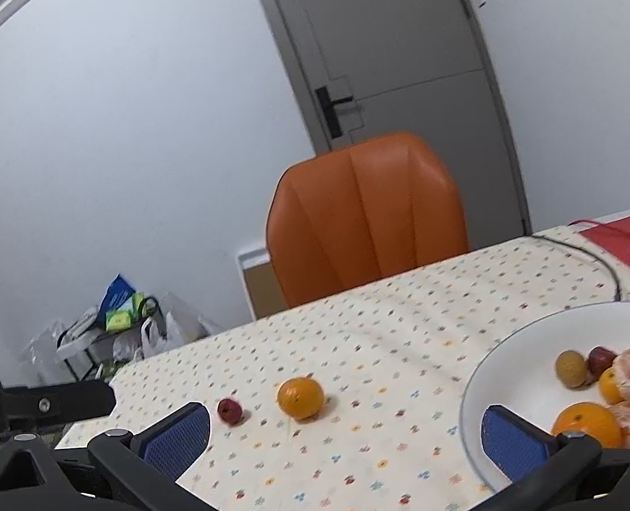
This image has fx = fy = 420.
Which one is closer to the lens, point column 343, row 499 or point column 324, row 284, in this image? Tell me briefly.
Point column 343, row 499 is nearer the lens.
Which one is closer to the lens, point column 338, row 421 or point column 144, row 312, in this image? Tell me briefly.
Point column 338, row 421 is nearer the lens.
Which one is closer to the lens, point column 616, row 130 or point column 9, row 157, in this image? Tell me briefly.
Point column 616, row 130 is nearer the lens.
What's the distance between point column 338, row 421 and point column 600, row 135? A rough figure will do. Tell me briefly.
Around 1.22 metres.
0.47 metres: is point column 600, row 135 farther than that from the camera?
Yes
